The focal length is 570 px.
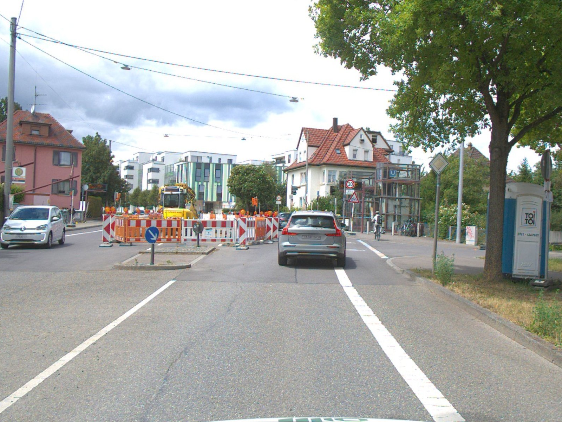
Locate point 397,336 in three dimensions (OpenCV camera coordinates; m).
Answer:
(1.44, 1.48, 7.04)

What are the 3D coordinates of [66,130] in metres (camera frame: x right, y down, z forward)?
(-23.36, -8.33, 62.22)

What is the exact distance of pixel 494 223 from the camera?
1239 cm

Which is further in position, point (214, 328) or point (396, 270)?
point (396, 270)

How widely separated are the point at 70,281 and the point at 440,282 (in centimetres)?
765

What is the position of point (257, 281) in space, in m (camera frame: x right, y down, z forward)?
(-0.50, 1.44, 12.20)

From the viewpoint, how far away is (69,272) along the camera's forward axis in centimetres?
1358

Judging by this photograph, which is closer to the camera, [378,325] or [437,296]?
[378,325]

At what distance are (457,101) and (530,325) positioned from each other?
9.54 m

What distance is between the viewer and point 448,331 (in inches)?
289

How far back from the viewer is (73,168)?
60389 millimetres

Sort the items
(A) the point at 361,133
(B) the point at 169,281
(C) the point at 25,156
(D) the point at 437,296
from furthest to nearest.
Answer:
(A) the point at 361,133
(C) the point at 25,156
(B) the point at 169,281
(D) the point at 437,296

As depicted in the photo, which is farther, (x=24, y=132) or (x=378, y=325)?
(x=24, y=132)

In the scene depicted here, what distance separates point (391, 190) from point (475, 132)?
1211 inches

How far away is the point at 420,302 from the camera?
9.61 metres

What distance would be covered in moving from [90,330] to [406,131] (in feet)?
34.2

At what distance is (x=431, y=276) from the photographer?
1299 cm

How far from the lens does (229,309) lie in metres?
8.76

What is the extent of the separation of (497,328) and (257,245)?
56.2ft

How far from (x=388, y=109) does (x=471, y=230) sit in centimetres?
2178

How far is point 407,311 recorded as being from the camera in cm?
880

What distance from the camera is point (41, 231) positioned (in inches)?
813

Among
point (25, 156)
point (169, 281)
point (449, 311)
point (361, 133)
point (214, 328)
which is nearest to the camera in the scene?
point (214, 328)
